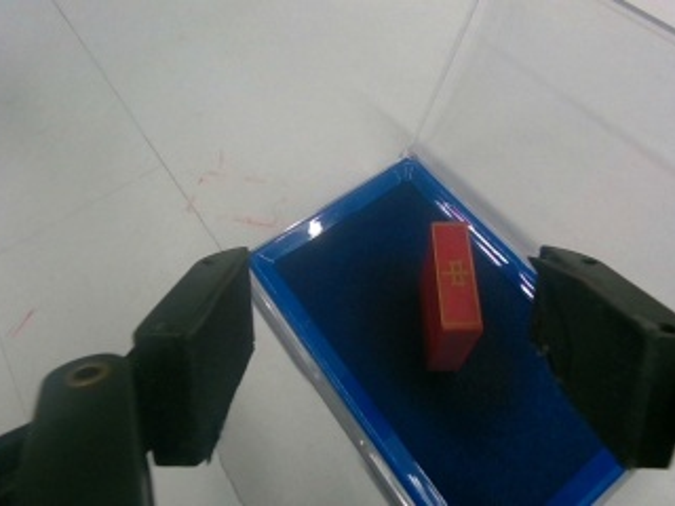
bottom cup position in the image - Bottom cup not found
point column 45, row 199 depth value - 21.9 cm
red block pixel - column 452, row 294
